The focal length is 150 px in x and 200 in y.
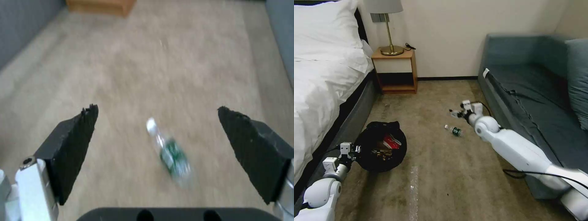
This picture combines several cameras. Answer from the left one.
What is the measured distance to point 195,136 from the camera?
1.577 feet

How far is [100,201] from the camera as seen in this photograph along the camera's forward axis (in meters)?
0.394

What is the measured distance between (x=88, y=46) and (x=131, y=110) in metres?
0.411

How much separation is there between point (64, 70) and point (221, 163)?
687 millimetres

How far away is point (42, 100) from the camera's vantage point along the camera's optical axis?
0.588m

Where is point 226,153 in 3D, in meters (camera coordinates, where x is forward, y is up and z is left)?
(0.446, -0.095, -0.237)

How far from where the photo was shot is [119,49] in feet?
2.426

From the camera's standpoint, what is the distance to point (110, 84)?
61.9 cm

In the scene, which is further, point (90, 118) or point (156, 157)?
point (156, 157)

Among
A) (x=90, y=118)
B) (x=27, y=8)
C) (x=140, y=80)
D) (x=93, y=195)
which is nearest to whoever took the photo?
(x=90, y=118)

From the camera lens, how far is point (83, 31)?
2.731 ft

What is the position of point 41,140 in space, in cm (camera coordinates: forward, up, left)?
(49.5, -7.3, 35.4)

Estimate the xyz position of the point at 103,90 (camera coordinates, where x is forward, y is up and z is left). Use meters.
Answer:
(0.604, 0.064, 0.177)

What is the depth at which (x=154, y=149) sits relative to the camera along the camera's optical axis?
0.464m

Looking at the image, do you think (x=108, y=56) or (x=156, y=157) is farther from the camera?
(x=108, y=56)

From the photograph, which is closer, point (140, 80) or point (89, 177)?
point (89, 177)

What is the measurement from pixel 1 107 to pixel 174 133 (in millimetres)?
660

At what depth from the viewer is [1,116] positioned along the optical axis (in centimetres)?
55.5

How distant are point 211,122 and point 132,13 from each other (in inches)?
28.08

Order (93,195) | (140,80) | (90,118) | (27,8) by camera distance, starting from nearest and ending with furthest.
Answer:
(90,118) < (93,195) < (140,80) < (27,8)

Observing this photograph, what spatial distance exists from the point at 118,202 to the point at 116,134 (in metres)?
0.164

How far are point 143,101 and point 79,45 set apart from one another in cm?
45.2

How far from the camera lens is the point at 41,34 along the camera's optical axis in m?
0.835
